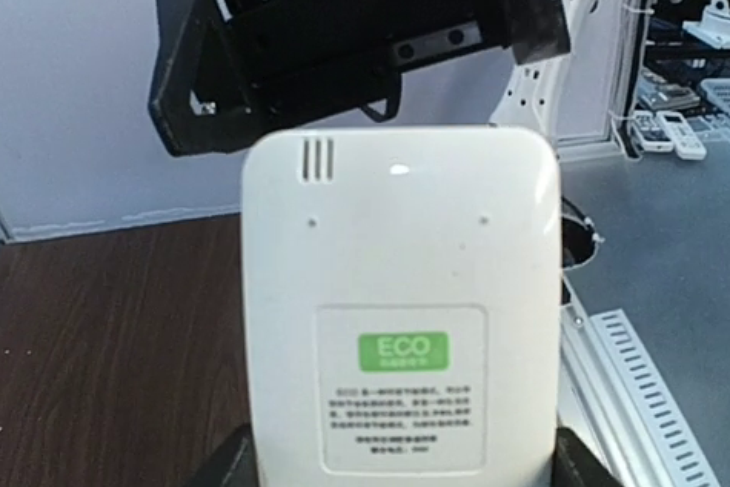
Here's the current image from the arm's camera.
**Which is farther away in this picture, the white remote control near (690,149) or the small green label near (383,352)?**
the white remote control

**How long is the small green label near (383,352) at its longest point (mm)? A rough figure will do.**
about 14 mm

